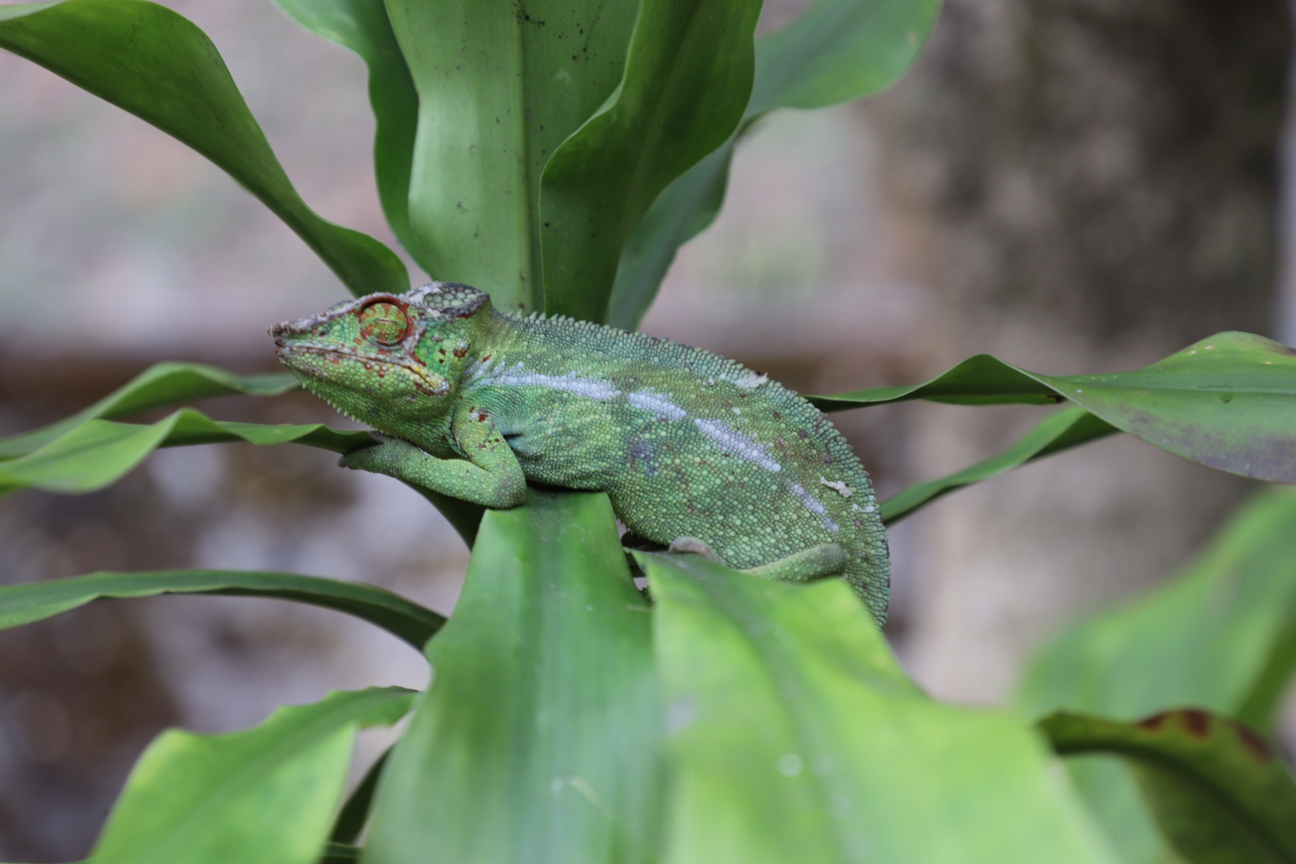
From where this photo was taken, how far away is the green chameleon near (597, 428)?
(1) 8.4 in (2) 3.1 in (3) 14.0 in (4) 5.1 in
3
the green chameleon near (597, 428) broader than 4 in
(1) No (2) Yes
1
